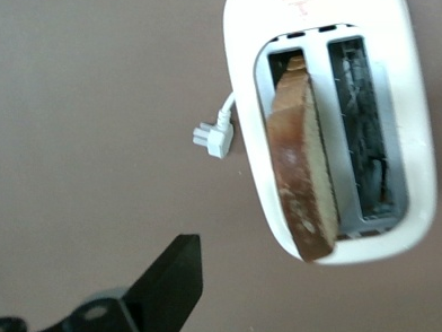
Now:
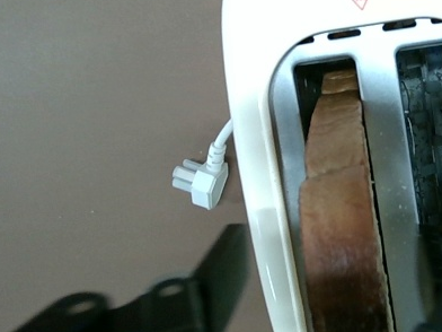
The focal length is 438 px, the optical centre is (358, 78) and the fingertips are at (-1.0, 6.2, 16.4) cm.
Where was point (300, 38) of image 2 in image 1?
[270, 38]
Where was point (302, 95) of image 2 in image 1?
[276, 72]
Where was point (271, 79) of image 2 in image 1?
[254, 63]
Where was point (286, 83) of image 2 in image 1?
[264, 65]
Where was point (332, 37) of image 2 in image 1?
[289, 37]
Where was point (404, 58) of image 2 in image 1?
[340, 47]
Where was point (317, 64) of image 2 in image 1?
[282, 53]
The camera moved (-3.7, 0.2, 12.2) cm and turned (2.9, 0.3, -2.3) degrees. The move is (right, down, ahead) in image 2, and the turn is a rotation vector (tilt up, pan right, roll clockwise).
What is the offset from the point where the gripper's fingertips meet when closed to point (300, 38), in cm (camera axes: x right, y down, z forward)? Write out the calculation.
Same point in image 1: (270, 38)
Lens distortion: small
With the camera's turn undone = (270, 38) rotated by (-2.9, -0.3, 2.3) degrees = (269, 57)
Disparity in x = 269 - 300 = -31 px
Pixels from centre = 269 - 358 = -89 px
Depth = (focal length · move right - pixels from centre · move ahead) / disparity = (438 · (-3.7) - (-89) · 12.2) / (-31) = (-1620.6 - (-1085.8)) / (-31) = -534.8 / (-31) = 17.3 cm
Right of the camera = (x - centre x) · depth / focal length = (300 - 358) · 17.3 / 438 = -2.3 cm
Down from the camera = (y - centre y) · depth / focal length = (38 - 78) · 17.3 / 438 = -1.6 cm
From the fingertips = (right, down, depth) - fingertips = (-2.3, -1.6, 17.3) - (-1.0, 6.2, 16.4) = (-1.3, -7.8, 0.9) cm
Between the fingers? no
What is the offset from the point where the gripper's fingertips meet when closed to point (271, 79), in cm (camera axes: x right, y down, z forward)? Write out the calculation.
Same point in image 1: (254, 63)
Lens distortion: small
With the camera's turn undone = (254, 63) rotated by (-2.9, -0.3, 2.3) degrees = (252, 81)
Disparity in x = 252 - 271 = -19 px
Pixels from centre = 252 - 358 = -106 px
Depth = (focal length · move right - pixels from centre · move ahead) / disparity = (438 · (-3.7) - (-106) · 12.2) / (-19) = (-1620.6 - (-1293.2)) / (-19) = -327.4 / (-19) = 17.2 cm
Right of the camera = (x - centre x) · depth / focal length = (271 - 358) · 17.2 / 438 = -3.4 cm
Down from the camera = (y - centre y) · depth / focal length = (79 - 78) · 17.2 / 438 = 0.0 cm
From the fingertips = (right, down, depth) - fingertips = (-3.4, 0.0, 17.2) - (-1.0, 6.2, 16.4) = (-2.4, -6.2, 0.8) cm
Between the fingers? no
